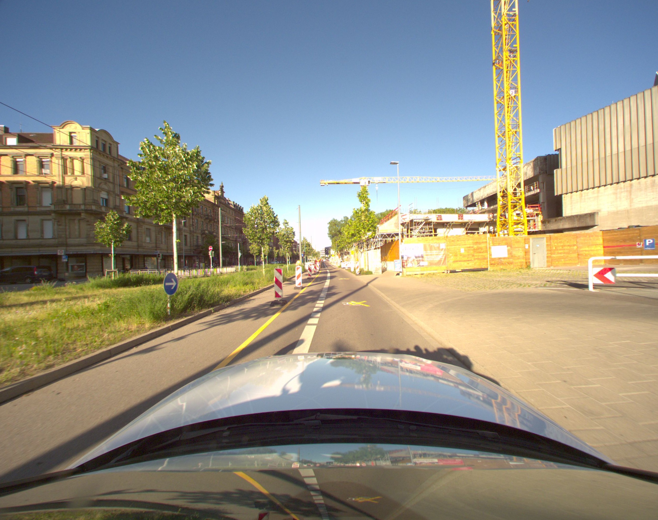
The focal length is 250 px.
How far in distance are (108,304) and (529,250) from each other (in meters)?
23.8

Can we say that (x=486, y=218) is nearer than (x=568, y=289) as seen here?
No

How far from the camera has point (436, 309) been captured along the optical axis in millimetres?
6687

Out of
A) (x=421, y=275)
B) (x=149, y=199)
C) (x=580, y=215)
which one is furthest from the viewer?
(x=580, y=215)

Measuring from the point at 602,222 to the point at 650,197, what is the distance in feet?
13.6

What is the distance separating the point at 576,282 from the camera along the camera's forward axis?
9.57m

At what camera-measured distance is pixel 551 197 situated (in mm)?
36791

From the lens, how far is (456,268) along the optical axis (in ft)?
59.4

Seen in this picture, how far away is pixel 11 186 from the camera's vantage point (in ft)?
98.4

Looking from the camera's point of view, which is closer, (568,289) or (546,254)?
(568,289)

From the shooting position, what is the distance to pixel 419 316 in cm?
616

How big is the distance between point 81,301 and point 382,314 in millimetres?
12637

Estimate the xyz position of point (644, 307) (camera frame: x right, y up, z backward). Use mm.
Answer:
(6915, -1069, -5471)

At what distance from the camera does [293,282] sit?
16.4 metres

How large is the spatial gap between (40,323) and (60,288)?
574 inches

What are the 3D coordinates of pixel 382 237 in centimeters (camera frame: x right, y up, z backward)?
(555, 241, -2794)

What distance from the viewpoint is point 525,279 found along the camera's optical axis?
1157 centimetres

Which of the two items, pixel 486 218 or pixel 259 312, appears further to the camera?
pixel 486 218

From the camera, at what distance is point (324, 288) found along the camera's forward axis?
12920mm

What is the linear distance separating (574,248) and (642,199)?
55.5ft

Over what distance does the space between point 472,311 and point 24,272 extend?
4152 centimetres

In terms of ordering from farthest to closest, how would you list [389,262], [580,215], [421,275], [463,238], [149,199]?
[580,215]
[389,262]
[463,238]
[421,275]
[149,199]

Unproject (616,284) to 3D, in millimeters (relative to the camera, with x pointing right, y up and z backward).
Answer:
(10220, -916, -8901)
